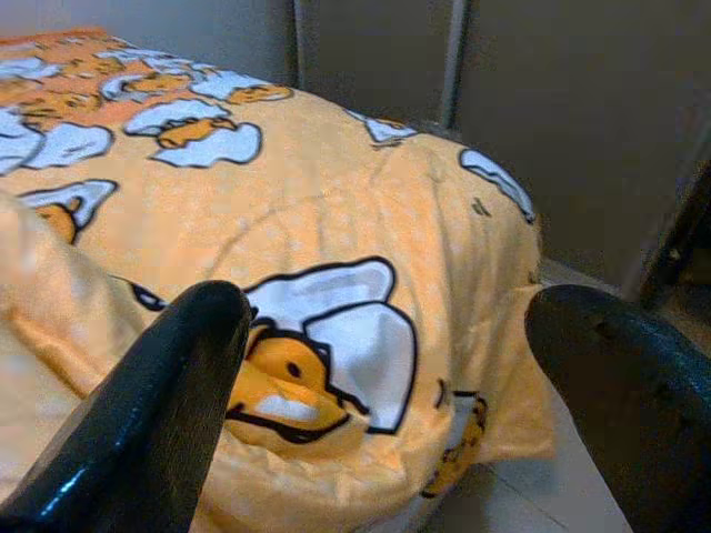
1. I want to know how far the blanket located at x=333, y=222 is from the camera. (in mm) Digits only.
394
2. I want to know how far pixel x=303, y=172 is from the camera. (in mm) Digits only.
457
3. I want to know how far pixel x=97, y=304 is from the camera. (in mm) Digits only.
242
